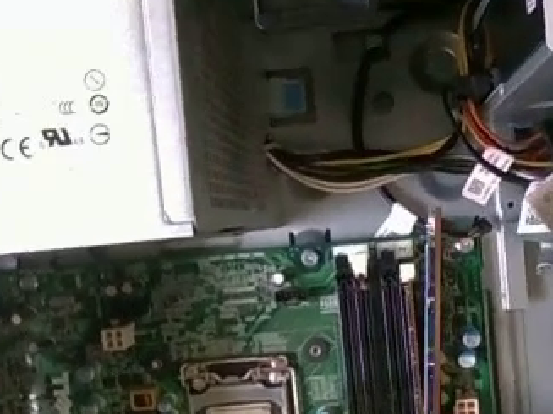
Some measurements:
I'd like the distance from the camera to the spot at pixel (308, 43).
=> About 323 millimetres.
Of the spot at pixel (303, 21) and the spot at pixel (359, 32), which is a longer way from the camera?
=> The spot at pixel (359, 32).
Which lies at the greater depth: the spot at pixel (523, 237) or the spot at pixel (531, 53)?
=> The spot at pixel (523, 237).
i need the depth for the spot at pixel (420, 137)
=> About 314 millimetres.
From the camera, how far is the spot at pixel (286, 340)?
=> About 313 millimetres.
